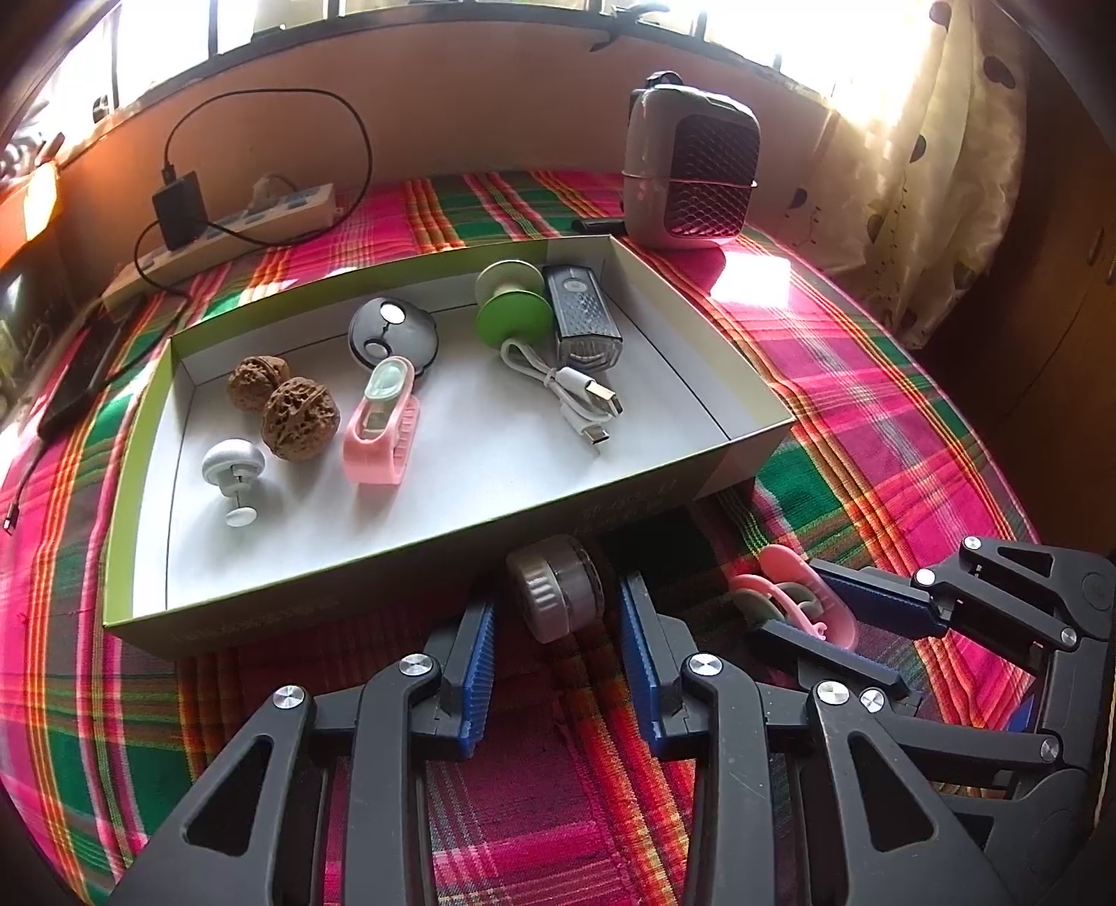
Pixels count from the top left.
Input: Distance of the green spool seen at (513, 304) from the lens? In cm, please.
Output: Maybe 16.9 cm.
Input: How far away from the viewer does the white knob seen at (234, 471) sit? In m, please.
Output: It's about 0.119 m away.
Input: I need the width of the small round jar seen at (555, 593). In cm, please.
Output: It measures about 2.1 cm.
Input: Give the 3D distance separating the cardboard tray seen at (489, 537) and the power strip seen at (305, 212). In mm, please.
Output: My estimate is 342 mm.
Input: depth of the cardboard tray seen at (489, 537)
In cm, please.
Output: The depth is 10.7 cm.
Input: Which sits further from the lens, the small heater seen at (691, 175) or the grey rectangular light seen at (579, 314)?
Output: The small heater is further away.
